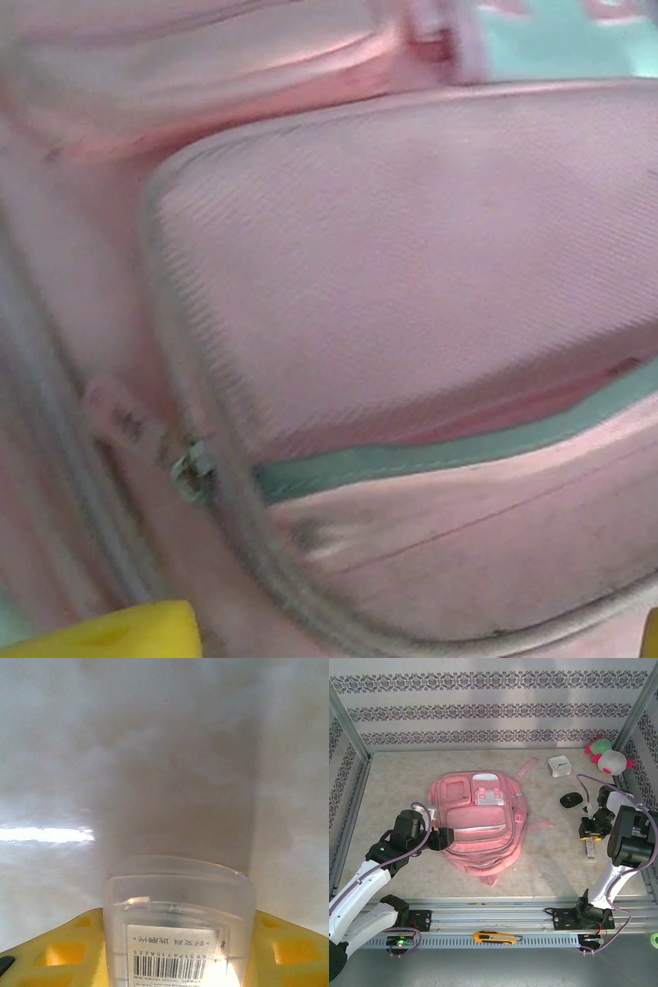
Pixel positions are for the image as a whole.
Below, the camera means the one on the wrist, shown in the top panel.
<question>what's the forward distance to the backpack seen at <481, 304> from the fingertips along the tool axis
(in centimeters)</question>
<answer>10.3 cm.</answer>
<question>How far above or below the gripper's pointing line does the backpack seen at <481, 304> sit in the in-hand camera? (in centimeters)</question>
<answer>Up by 1.0 cm.</answer>
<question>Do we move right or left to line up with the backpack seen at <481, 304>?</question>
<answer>Right.</answer>
